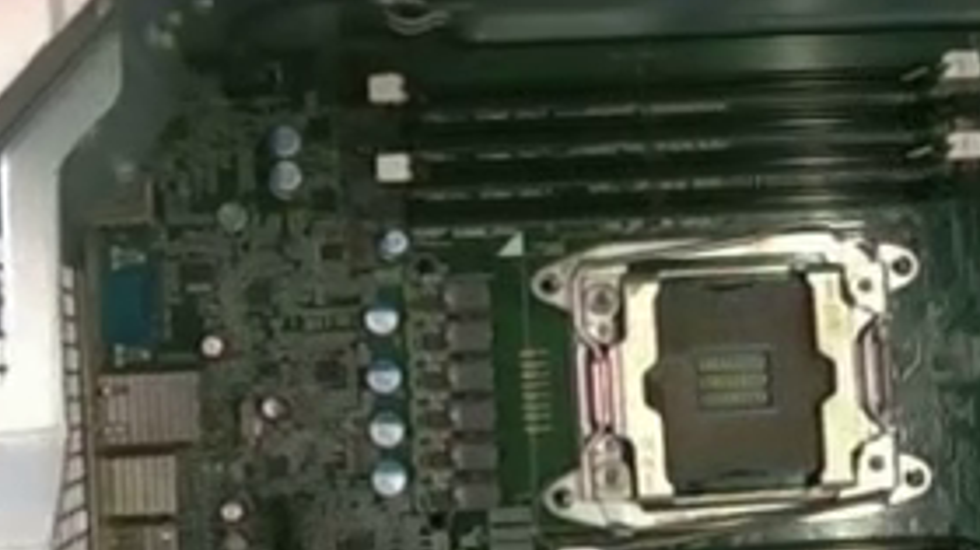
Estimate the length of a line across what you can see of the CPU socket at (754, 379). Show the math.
Real size ≈ 8.1 cm
Opposite edges: (579, 391), (886, 371)
Size in pixels = sqrt((886 - 579)^2 + (391 - 371)^2) = 308 px
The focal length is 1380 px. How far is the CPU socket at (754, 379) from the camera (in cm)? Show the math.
Depth = focal length * real size / size in pixels = 1380 * 8.1 / 308 = 36.3 cm
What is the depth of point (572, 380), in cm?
35.9
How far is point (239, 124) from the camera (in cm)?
36.0
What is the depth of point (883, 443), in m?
0.36
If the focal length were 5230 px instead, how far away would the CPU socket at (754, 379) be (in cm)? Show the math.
Depth = focal length * real size / size in pixels = 5230 * 8.1 / 308 = 137.5 cm
